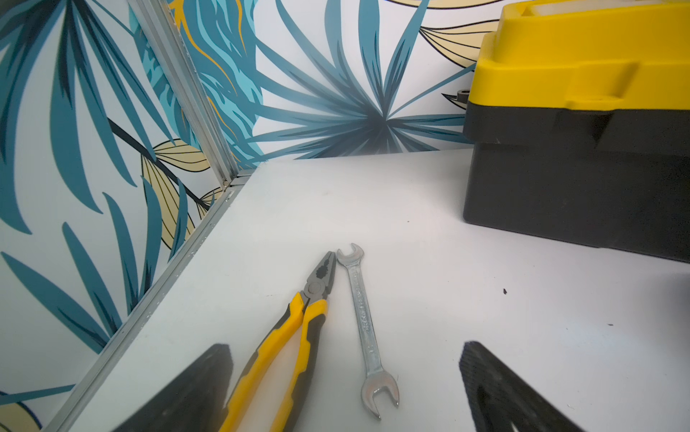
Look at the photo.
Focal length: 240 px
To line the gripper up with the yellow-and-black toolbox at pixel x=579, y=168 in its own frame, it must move 1.2 inches up.
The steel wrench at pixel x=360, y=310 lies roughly 4.9 inches from the fingertips.
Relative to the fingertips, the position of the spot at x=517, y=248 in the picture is higher.
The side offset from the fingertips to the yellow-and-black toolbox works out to 7.5 inches to the right.
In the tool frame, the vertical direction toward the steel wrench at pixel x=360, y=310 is down.
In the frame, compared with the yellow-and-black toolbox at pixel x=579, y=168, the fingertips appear lower.
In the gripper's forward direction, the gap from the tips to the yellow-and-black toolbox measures 5.0 inches.
